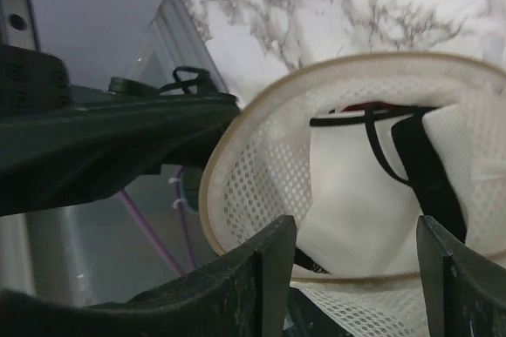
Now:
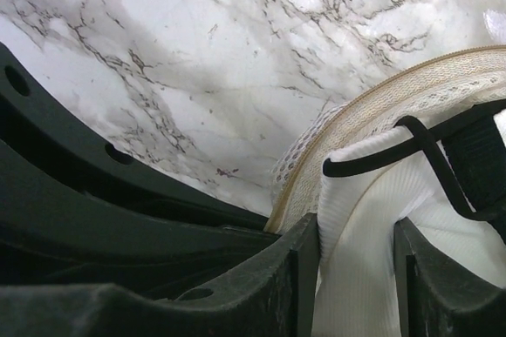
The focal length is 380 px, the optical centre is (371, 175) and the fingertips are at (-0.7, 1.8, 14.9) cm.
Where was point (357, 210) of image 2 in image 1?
[319, 147]
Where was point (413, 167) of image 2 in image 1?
[357, 131]
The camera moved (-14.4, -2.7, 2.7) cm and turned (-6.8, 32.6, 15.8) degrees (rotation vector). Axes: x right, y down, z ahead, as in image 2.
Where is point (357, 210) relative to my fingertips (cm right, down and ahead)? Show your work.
Match in image 1: (319, 147)
Lens distortion: small
Without the rotation = (319, 147) rotated by (6.8, -32.6, -15.8) degrees = (31, 142)
Parallax in x = 31 - 357 = -326 px
Pixels from centre = 31 - 371 = -340 px
Depth = (focal length * move right - pixels from centre * move ahead) / parallax = (380 * (-14.4) - (-340) * 2.7) / (-326) = (-5472 - (-918)) / (-326) = -4554 / (-326) = 14.0 cm
Right of the camera = (x - centre x) * depth / focal length = (357 - 371) * 14.0 / 380 = -0.5 cm
Down from the camera = (y - centre y) * depth / focal length = (210 - 175) * 14.0 / 380 = 1.3 cm
Offset = (right, down, depth) - fingertips = (-0.5, 1.3, 14.0) - (-0.7, 1.8, 14.9) = (0.2, -0.5, -0.9) cm
Between the fingers? maybe
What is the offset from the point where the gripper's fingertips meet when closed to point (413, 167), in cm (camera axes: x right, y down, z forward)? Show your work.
Match in image 1: (357, 131)
Lens distortion: small
Without the rotation = (357, 131) rotated by (6.8, -32.6, -15.8) degrees = (84, 111)
Parallax in x = 84 - 413 = -329 px
Pixels from centre = 84 - 371 = -287 px
Depth = (focal length * move right - pixels from centre * move ahead) / parallax = (380 * (-14.4) - (-287) * 2.7) / (-329) = (-5472 - (-774.9)) / (-329) = -4697.1 / (-329) = 14.3 cm
Right of the camera = (x - centre x) * depth / focal length = (413 - 371) * 14.3 / 380 = 1.6 cm
Down from the camera = (y - centre y) * depth / focal length = (167 - 175) * 14.3 / 380 = -0.3 cm
Offset = (right, down, depth) - fingertips = (1.6, -0.3, 14.3) - (-0.7, 1.8, 14.9) = (2.3, -2.1, -0.6) cm
Between the fingers? no
